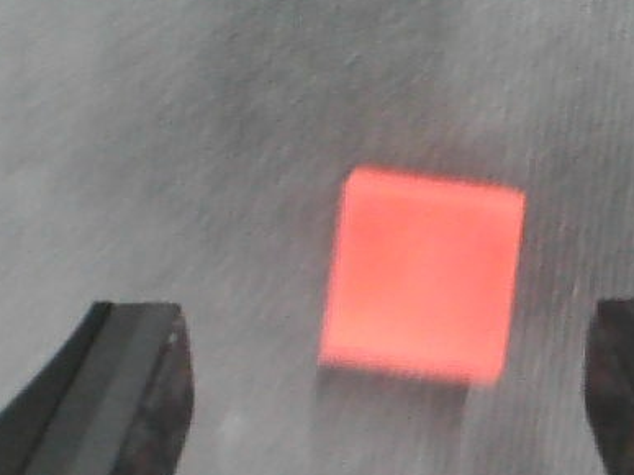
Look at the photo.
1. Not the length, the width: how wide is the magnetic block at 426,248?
3.3 centimeters
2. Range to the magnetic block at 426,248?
14.5 centimeters
